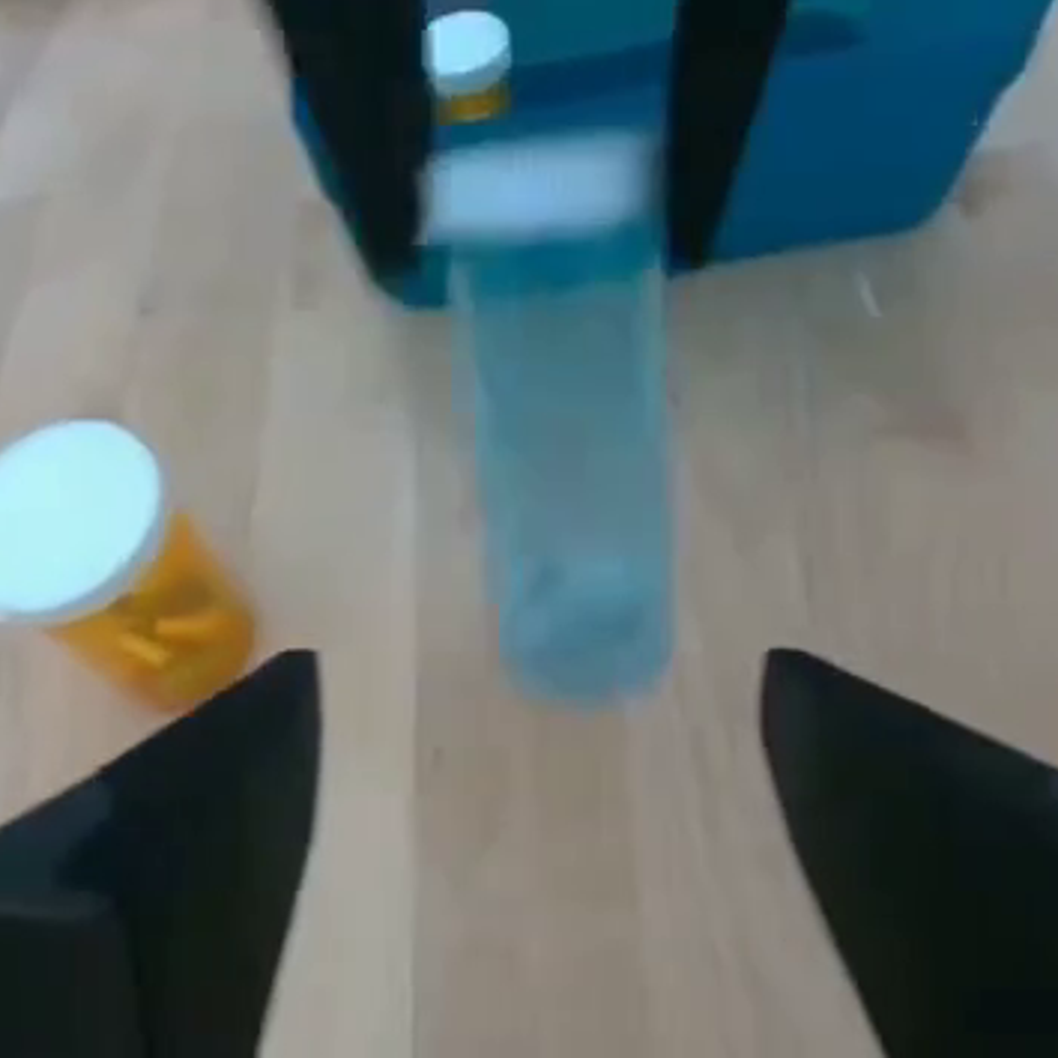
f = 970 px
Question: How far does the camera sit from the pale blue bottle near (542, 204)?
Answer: 9.4 centimetres

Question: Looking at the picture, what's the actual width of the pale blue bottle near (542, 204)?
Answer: 2.2 centimetres

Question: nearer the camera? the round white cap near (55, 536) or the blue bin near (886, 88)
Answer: the round white cap

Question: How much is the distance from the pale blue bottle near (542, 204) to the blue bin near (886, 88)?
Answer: 18.2 centimetres

